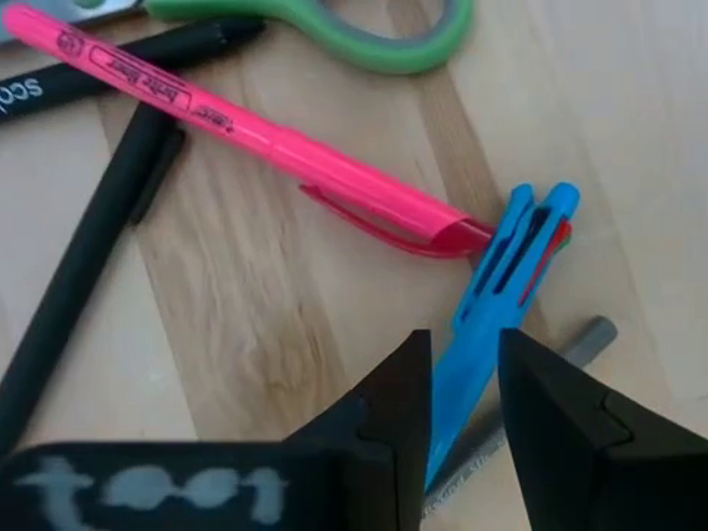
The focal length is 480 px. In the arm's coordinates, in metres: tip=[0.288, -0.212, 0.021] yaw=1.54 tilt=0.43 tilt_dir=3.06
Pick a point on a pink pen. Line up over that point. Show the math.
Pink pen: at (247, 133)
Where the gripper would land: (464, 348)
Gap right in the picture ≈ -0.057 m
Gap up in the picture ≈ 0.056 m
Picture right, in the arm's axes = (cos(yaw), sin(yaw)) = (cos(1.54), sin(1.54)) = (0.031, 1.000)
Picture up, in the arm's axes = (-sin(yaw), cos(yaw)) = (-1.000, 0.031)
Move = gap right * picture right + gap up * picture up = -0.057 * (0.031, 1.000) + 0.056 * (-1.000, 0.031) = (-0.058, -0.055) m
New position = tip + move = (0.288, -0.212) + (-0.058, -0.055) = (0.230, -0.267) m
Length of the move = sqrt((-0.058)^2 + (-0.055)^2) = 0.080 m
Already lined up (within 0.02 m)? 0.080 >= 0.02, so no
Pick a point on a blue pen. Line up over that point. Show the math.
Blue pen: at (519, 252)
Where the gripper would land: (464, 348)
Gap right in the picture ≈ 0.015 m
Gap up in the picture ≈ 0.024 m
Picture right, in the arm's axes = (cos(yaw), sin(yaw)) = (cos(1.54), sin(1.54)) = (0.031, 1.000)
Picture up, in the arm's axes = (-sin(yaw), cos(yaw)) = (-1.000, 0.031)
Move = gap right * picture right + gap up * picture up = 0.015 * (0.031, 1.000) + 0.024 * (-1.000, 0.031) = (-0.024, 0.016) m
New position = tip + move = (0.288, -0.212) + (-0.024, 0.016) = (0.264, -0.196) m
Length of the move = sqrt((-0.024)^2 + 0.016^2) = 0.029 m
Already lined up (within 0.02 m)? 0.029 >= 0.02, so no
